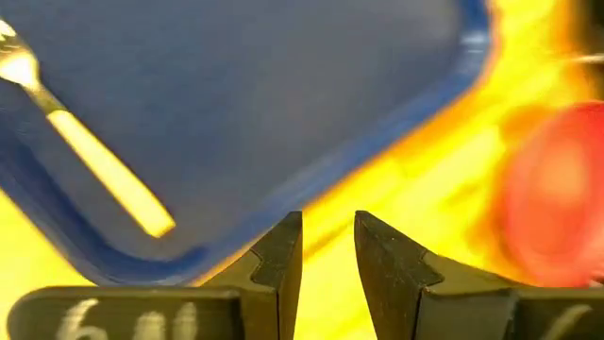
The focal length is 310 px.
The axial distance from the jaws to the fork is 12.0 centimetres.
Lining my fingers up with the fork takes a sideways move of 20.3 centimetres to the left.
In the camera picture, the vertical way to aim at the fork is up.
